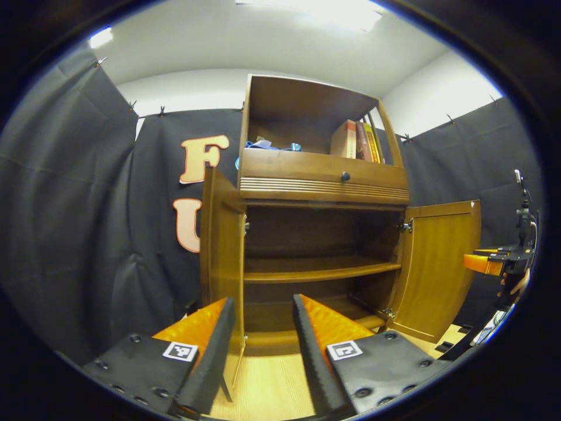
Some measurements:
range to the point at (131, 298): 0.60 m
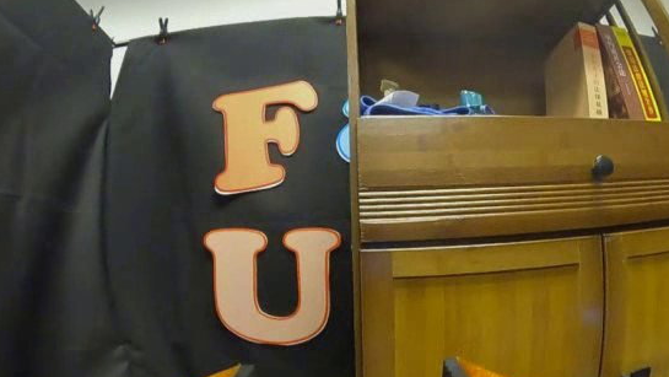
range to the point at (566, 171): 0.38 m
